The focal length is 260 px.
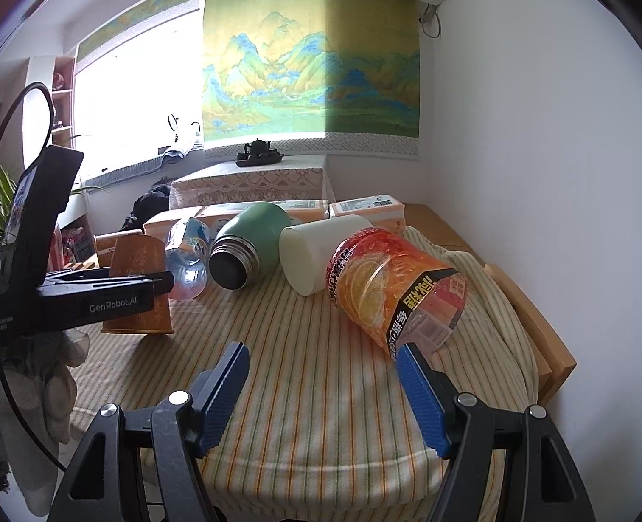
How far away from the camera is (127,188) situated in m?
1.725

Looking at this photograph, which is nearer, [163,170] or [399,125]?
[399,125]

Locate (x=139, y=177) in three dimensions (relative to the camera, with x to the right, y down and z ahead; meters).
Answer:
(-1.470, -0.706, 1.683)

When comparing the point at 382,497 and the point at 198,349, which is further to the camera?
the point at 198,349

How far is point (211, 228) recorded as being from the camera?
41.2 cm

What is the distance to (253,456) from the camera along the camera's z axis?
127mm

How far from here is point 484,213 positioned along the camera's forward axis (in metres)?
1.011

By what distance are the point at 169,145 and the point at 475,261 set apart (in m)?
2.222

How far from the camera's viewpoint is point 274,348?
21.5cm

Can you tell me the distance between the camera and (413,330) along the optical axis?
167 mm

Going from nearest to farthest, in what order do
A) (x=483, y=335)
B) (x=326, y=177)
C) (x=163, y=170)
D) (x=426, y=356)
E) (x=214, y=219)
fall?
(x=426, y=356)
(x=483, y=335)
(x=214, y=219)
(x=326, y=177)
(x=163, y=170)

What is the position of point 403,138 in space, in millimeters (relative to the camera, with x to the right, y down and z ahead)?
(548, -826, 1555)

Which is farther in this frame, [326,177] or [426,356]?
[326,177]

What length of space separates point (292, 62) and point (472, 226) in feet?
4.782

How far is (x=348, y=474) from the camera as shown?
0.383 ft

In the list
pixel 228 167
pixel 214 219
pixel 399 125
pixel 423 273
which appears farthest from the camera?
pixel 399 125

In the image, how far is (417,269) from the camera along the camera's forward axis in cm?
16.7

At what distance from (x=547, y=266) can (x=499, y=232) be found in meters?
0.320

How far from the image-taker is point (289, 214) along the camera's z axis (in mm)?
409

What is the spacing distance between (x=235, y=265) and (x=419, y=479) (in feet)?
0.789

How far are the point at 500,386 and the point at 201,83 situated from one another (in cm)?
206.2

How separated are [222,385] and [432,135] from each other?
1865 millimetres

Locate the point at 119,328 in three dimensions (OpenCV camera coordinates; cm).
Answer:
(-16.6, 5.2, 16.3)
